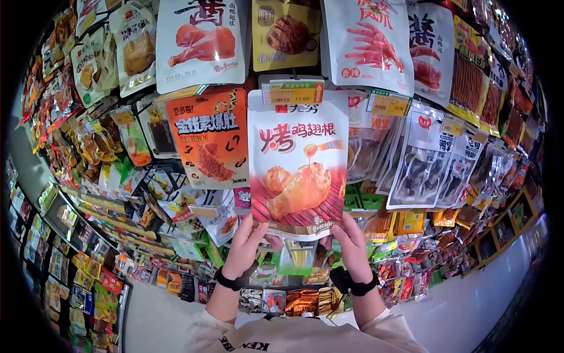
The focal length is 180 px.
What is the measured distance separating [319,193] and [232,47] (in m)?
0.287

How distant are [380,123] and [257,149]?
11.72 inches

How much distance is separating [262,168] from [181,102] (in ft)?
0.724

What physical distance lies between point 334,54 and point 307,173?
198 millimetres

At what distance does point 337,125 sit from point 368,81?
9.2cm

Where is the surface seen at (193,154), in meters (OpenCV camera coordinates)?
(-0.201, -0.042, 0.379)

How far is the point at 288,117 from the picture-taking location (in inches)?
11.17

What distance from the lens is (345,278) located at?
31.0 cm

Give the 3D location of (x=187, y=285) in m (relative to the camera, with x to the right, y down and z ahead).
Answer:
(-0.698, 0.836, 1.016)

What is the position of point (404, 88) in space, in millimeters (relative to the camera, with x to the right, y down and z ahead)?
(219, -150, 236)

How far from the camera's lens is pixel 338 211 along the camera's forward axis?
0.291m

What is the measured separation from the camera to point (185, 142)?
0.359m

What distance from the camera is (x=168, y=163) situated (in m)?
0.647

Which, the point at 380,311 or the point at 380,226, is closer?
the point at 380,311

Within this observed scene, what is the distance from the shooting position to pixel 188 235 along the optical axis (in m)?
0.719

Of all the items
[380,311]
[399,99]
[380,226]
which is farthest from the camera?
[380,226]

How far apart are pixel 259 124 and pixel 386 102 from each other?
21.1cm

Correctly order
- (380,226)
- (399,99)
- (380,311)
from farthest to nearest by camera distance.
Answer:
(380,226) → (380,311) → (399,99)

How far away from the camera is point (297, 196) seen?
273 mm

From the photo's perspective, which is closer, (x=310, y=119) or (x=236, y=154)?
(x=310, y=119)

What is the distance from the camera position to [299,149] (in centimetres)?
27.6

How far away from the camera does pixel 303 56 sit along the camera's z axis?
32.8 centimetres

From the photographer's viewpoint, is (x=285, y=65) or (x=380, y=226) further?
(x=380, y=226)
